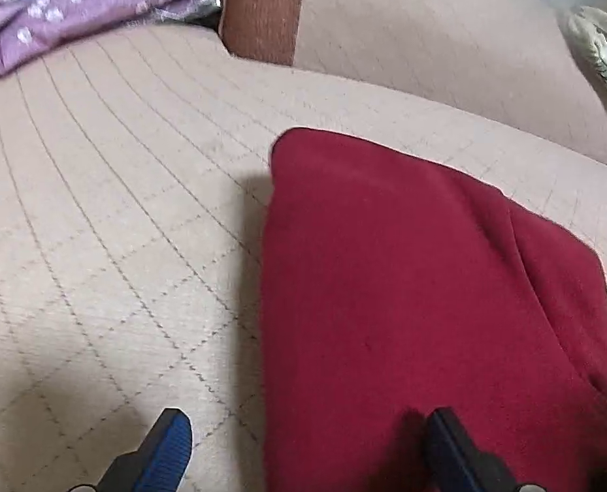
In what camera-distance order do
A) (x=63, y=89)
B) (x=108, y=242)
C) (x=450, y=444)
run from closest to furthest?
(x=450, y=444)
(x=108, y=242)
(x=63, y=89)

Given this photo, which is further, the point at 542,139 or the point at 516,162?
the point at 542,139

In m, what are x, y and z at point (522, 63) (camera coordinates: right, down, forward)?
(0.311, -0.279, 0.482)

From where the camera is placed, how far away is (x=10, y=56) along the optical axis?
0.326 meters

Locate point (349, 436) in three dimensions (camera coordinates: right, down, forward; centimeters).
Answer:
(1.5, 6.0, 11.8)

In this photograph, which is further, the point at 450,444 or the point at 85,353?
the point at 85,353

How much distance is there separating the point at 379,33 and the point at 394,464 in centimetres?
50.2

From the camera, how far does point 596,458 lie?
110 mm

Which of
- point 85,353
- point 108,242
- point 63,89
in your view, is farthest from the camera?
point 63,89

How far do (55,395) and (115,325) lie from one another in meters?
0.045

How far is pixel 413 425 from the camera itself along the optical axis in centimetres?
12.0

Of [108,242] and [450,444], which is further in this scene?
[108,242]

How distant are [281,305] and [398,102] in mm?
370

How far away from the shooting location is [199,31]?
485 millimetres

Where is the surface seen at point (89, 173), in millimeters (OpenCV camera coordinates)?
(-148, -56, 252)

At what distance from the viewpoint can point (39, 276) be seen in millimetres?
186

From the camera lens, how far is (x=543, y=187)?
1.264ft

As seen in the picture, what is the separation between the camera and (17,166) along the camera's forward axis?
0.246m

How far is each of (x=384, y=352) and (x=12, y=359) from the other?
0.554ft

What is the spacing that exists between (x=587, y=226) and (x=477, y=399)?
342mm

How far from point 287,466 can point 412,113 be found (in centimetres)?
40.2

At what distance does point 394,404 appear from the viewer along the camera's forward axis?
0.125 metres

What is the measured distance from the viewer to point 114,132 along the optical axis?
0.292m
